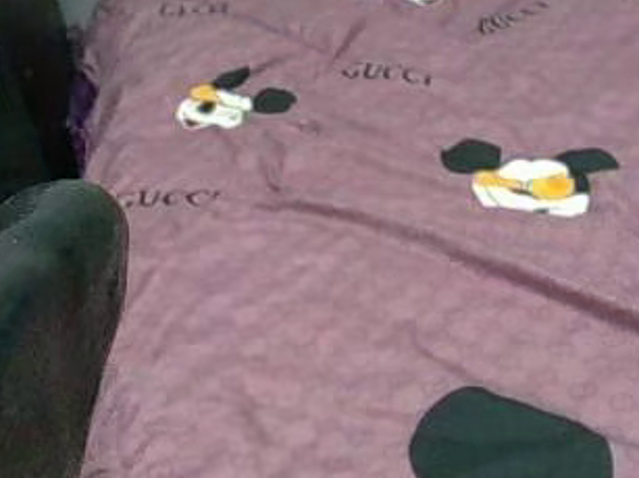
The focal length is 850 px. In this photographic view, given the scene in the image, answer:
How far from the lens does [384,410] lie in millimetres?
525

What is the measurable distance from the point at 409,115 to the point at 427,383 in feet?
1.120

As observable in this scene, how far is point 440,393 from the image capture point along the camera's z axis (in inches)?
20.76

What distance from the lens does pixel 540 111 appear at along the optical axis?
2.550 ft

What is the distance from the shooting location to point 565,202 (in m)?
0.658

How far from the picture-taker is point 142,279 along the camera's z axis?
670 millimetres

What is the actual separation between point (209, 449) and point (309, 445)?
6.1 centimetres

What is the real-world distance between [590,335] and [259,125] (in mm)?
414

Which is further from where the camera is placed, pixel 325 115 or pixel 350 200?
pixel 325 115

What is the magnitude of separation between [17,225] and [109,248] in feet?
0.044

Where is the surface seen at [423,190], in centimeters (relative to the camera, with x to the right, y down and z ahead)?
(8.6, -4.1, 70.2)

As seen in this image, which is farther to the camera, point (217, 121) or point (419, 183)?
point (217, 121)

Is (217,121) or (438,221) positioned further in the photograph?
(217,121)

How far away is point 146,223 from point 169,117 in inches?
7.24

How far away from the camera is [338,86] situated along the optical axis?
2.862ft

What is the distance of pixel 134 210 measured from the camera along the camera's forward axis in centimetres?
75.8

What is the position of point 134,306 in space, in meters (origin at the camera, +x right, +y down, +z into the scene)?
(-0.138, 0.049, 0.641)

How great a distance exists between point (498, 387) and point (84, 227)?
0.464 meters

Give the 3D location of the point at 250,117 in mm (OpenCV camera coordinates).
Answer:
(-70, -124, 858)

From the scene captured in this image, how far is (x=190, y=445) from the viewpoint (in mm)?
532

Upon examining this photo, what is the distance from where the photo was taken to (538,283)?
588 millimetres
